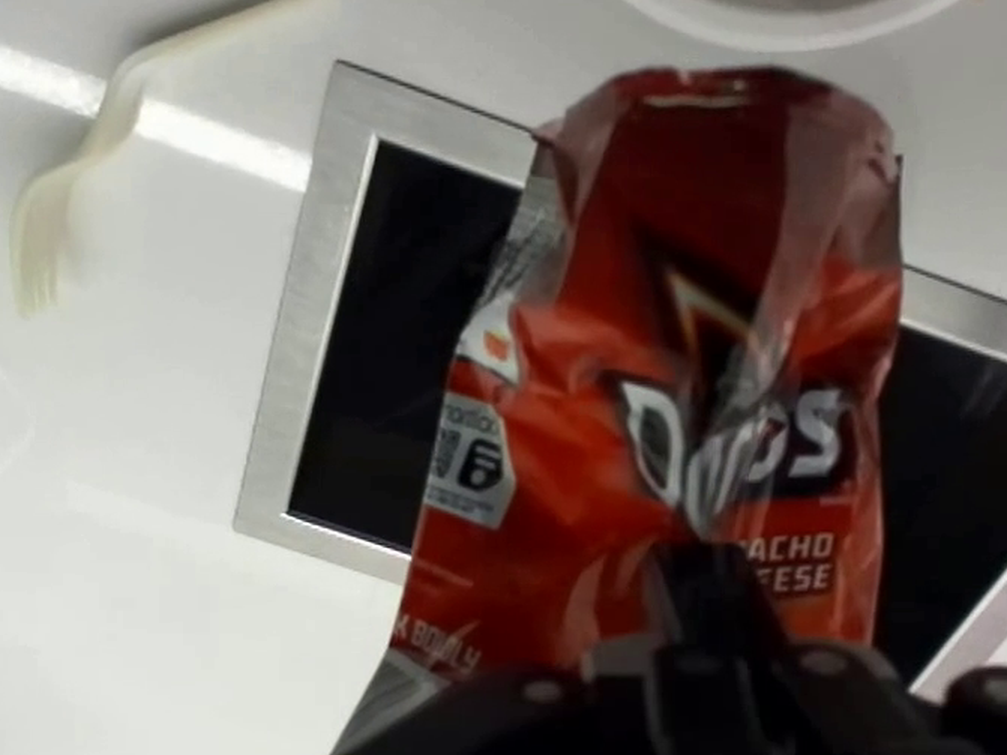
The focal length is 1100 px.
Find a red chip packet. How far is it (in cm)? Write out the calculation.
Location: (680, 338)
Opposite edges: (452, 364), (877, 396)
Size in the image = sqrt((877 - 452)**2 + (396 - 364)**2) = 426 px
Real size ~ 6.6 cm
Distance from the camera = focal length * real size / size in the image = 1100 * 6.6 / 426 = 17.0 cm
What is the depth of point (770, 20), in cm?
28.6
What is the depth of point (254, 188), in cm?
34.5
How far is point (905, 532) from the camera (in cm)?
38.5
